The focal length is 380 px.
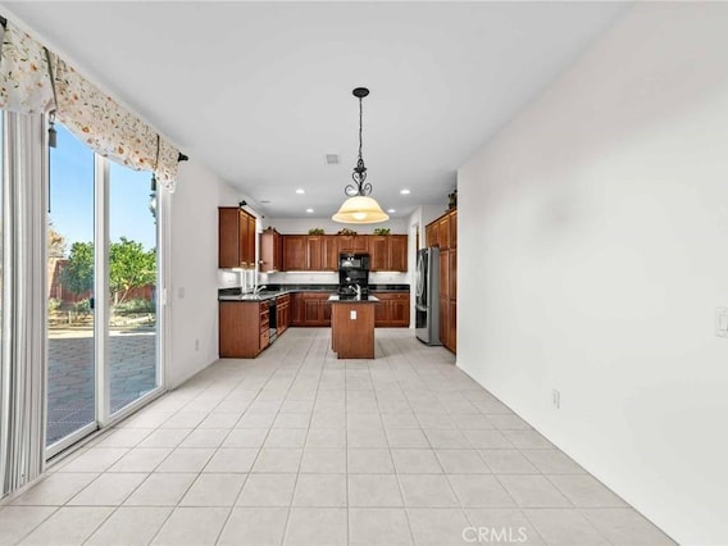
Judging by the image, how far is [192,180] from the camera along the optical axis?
459 centimetres

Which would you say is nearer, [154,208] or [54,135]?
[54,135]

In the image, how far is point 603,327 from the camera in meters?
2.33

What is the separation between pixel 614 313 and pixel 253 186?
17.5 ft

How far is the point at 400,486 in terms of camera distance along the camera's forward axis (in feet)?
7.37

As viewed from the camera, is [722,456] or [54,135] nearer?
[722,456]

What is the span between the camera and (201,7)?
6.58 feet

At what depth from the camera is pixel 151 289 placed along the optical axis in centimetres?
380

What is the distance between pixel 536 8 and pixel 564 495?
8.73 feet

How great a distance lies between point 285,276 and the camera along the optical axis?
31.1 feet

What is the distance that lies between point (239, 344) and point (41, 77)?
4.07 m

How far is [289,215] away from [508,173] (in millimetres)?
6292

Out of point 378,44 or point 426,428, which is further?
point 426,428

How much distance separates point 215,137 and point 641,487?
4.32 meters

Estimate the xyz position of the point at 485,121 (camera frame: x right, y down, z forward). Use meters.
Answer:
(1.11, -1.40, 3.59)

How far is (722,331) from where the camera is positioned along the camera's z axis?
1.63 metres

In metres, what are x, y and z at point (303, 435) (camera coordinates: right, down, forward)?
(-0.47, 1.24, 2.93)

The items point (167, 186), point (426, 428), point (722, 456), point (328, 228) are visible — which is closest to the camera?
point (722, 456)

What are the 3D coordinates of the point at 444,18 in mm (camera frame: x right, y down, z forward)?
(438, -1405, 2141)

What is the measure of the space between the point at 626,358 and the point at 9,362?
3353 millimetres

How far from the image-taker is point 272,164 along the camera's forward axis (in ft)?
16.2

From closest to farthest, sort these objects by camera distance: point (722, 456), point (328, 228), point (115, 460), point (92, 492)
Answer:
point (722, 456) < point (92, 492) < point (115, 460) < point (328, 228)

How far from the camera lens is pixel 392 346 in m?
6.67
